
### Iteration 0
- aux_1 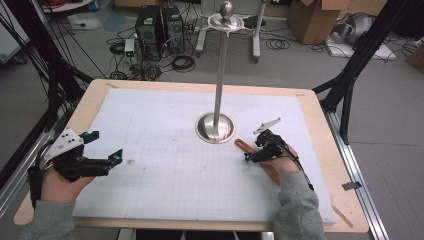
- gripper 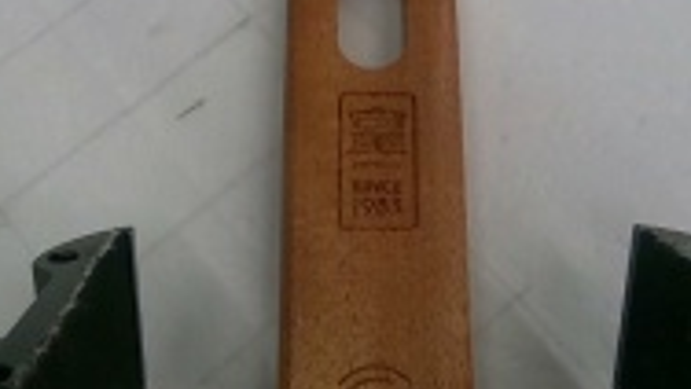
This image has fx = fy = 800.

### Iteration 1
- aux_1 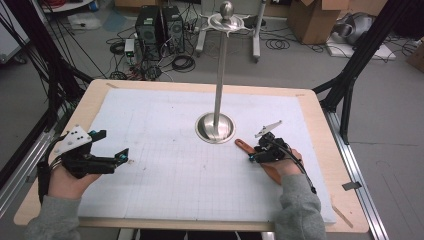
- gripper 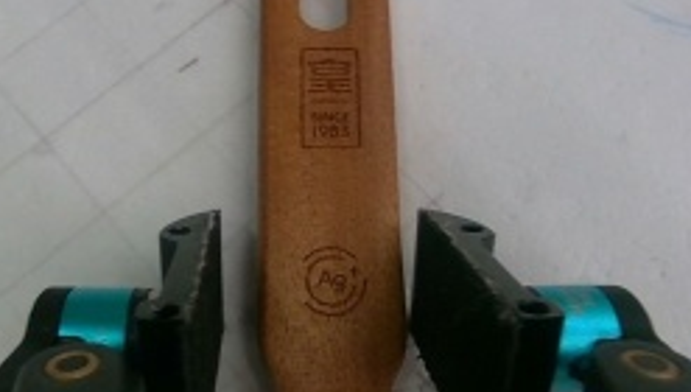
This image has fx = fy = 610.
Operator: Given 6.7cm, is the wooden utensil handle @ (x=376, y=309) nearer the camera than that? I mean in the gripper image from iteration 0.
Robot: nope
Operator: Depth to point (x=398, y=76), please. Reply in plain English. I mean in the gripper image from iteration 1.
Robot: The estimated depth of point (x=398, y=76) from the camera is 12.5cm.
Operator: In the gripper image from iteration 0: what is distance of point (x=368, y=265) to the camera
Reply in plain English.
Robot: The photo places point (x=368, y=265) at a depth of 10.3cm.
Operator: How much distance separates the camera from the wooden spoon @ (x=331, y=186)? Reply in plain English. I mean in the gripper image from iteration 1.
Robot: From where the picture was taken, the wooden spoon @ (x=331, y=186) is about 10.6cm away.
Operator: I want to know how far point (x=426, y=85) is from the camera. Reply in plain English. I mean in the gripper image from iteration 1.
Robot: Along the camera's viewing axis, point (x=426, y=85) is 12.5cm out.
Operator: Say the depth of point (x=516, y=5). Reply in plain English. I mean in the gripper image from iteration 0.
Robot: The camera sees point (x=516, y=5) at a depth of 12.8cm.
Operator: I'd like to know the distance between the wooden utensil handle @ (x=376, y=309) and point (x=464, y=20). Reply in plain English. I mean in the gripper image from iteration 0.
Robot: The vector from the wooden utensil handle @ (x=376, y=309) to point (x=464, y=20) has a length of 5.1cm.
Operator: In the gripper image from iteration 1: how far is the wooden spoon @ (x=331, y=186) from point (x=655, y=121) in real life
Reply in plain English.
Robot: The Euclidean distance from point (x=655, y=121) to the wooden spoon @ (x=331, y=186) measures 6.7cm.
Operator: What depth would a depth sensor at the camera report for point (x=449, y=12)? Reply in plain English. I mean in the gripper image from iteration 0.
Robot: Looking through the camera, point (x=449, y=12) is about 11.9cm away.
